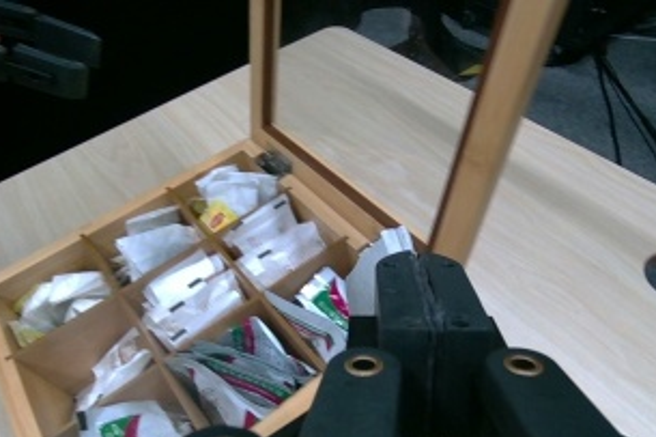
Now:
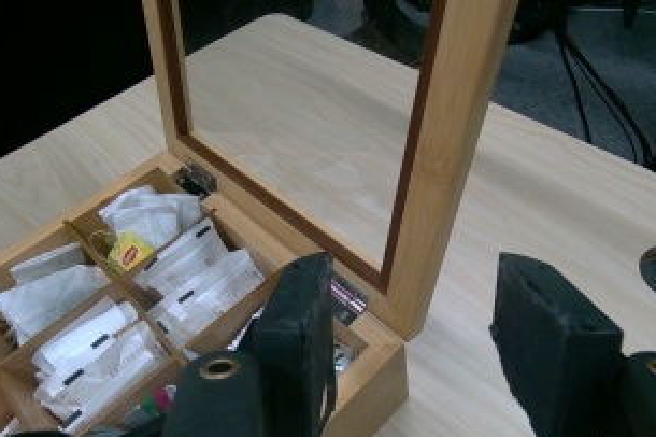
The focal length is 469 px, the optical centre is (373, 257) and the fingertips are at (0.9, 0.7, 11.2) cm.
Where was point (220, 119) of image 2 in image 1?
[286, 116]
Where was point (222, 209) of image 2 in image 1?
[296, 188]
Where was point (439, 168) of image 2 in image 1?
[483, 160]
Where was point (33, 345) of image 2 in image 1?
[143, 281]
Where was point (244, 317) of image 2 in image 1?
[307, 276]
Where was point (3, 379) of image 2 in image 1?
[124, 304]
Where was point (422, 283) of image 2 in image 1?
[459, 254]
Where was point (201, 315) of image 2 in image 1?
[274, 271]
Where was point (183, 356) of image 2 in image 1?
[265, 298]
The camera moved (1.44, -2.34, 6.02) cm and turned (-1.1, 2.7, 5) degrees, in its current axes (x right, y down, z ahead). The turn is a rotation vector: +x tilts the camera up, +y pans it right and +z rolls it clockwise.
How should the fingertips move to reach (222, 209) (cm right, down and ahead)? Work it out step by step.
Match in image 1: (296, 188)
Lens distortion: small
Corrected for the turn = (296, 188) rotated by (1.1, -2.7, -5) degrees = (267, 186)
Shift in x = 267 - 222 = 45 px
Pixels from centre = 267 - 373 = -106 px
Depth = (focal length * move right - pixels from centre * move ahead) / shift = (469 * 1.44 - (-106) * 6.02) / 45 = (675.36 - (-638.12)) / 45 = 1313.48 / 45 = 29.2 cm
Right of the camera = (x - centre x) * depth / focal length = (222 - 373) * 29.2 / 469 = -9.4 cm
Down from the camera = (y - centre y) * depth / focal length = (209 - 257) * 29.2 / 469 = -3.0 cm
Offset = (right, down, depth) - fingertips = (-9.4, -3.0, 29.2) - (0.9, 0.7, 11.2) = (-10.3, -3.7, 18.0) cm
Between the fingers? no
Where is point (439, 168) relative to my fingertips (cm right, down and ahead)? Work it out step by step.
Match in image 1: (483, 160)
Lens distortion: small
Corrected for the turn = (483, 160) rotated by (1.1, -2.7, -5) degrees = (451, 143)
Shift in y = 143 - 168 = -25 px
Pixels from centre = 143 - 257 = -114 px
Depth = (focal length * move down - pixels from centre * move ahead) / shift = (469 * (-2.34) - (-114) * 6.02) / (-25) = (-1097.46 - (-686.28)) / (-25) = -411.18 / (-25) = 16.4 cm
Right of the camera = (x - centre x) * depth / focal length = (439 - 373) * 16.4 / 469 = 2.3 cm
Down from the camera = (y - centre y) * depth / focal length = (168 - 257) * 16.4 / 469 = -3.1 cm
Offset = (right, down, depth) - fingertips = (2.3, -3.1, 16.4) - (0.9, 0.7, 11.2) = (1.4, -3.8, 5.2) cm
Between the fingers? no
